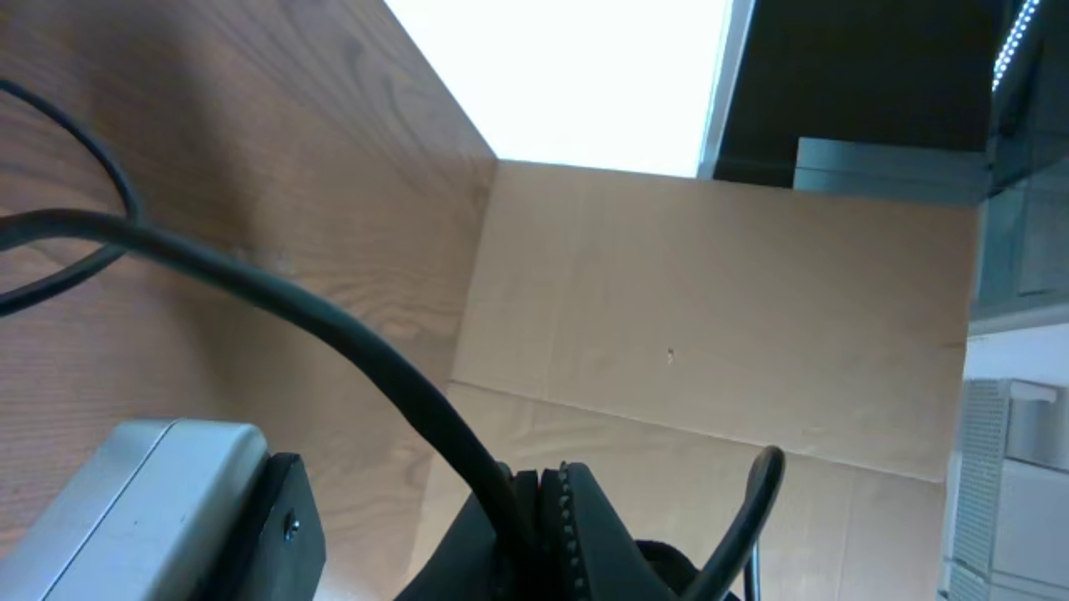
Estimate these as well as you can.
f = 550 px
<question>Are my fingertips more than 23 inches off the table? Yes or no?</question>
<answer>No</answer>
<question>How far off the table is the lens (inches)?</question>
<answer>13.8</answer>
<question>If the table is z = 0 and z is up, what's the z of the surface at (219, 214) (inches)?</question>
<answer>0.0</answer>
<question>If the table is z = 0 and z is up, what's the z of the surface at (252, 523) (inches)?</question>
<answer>11.5</answer>
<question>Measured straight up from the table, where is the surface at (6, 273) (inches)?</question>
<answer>0.0</answer>
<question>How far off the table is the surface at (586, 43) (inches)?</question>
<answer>8.2</answer>
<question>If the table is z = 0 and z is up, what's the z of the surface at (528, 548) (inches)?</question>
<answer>13.3</answer>
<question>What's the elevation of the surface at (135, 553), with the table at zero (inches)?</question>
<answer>11.2</answer>
